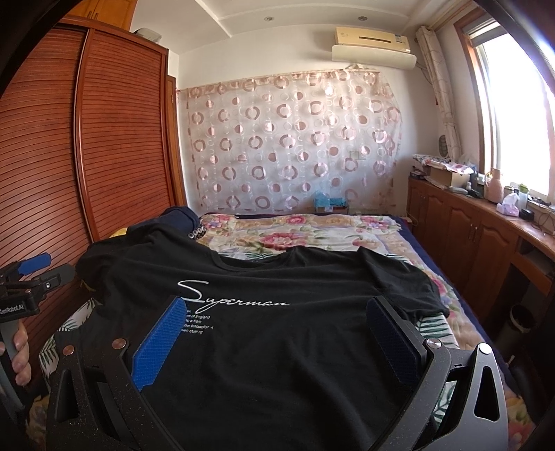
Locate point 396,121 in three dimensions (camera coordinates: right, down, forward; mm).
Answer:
(1177, -1127, 1647)

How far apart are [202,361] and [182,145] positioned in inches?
94.91

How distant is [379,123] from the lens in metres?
1.688

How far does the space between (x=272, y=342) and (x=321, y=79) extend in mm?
2203

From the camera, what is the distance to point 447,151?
4.794 feet

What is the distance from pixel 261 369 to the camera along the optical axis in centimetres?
21.2

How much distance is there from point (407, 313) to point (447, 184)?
5.009ft

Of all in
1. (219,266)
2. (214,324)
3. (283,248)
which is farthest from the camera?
(283,248)

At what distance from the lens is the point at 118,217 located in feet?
2.839

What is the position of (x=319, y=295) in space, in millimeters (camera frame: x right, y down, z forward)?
(70, 95, 334)

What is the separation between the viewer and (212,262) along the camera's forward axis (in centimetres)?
43.2

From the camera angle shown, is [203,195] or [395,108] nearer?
[395,108]

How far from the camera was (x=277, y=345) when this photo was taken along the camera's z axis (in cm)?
24.5

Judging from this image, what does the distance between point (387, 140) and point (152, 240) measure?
2108 millimetres

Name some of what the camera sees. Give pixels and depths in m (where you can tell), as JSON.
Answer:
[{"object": "air conditioner", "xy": [373, 43]}, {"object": "open cardboard box", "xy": [444, 175], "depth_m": 1.219}, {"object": "counter", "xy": [520, 226]}, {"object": "bed", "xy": [312, 232], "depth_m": 1.275}, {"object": "circle-patterned curtain", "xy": [288, 146], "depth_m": 1.955}]

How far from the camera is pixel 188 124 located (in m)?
1.993

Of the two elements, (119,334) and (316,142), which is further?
(316,142)

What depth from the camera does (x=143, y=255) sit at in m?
0.366
